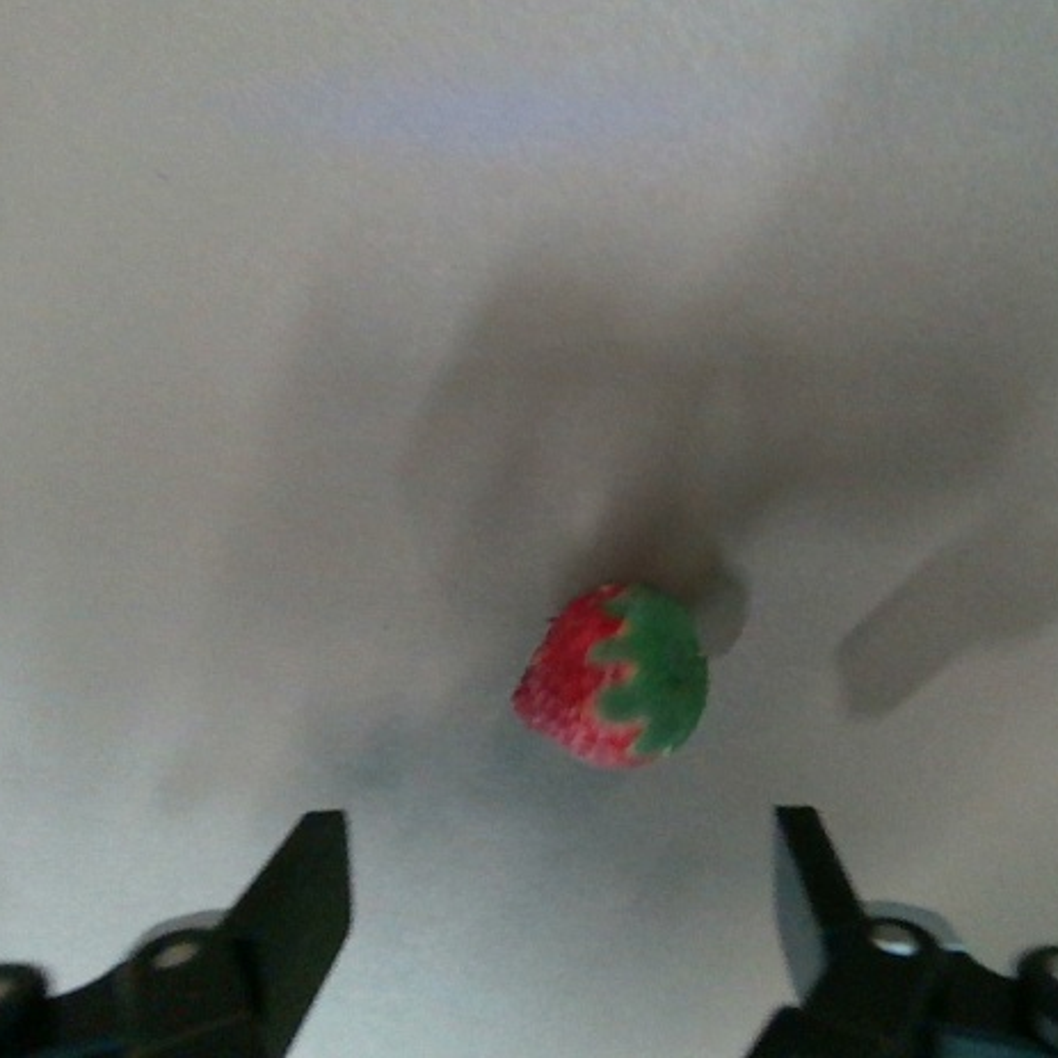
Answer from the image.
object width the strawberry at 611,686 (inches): 1
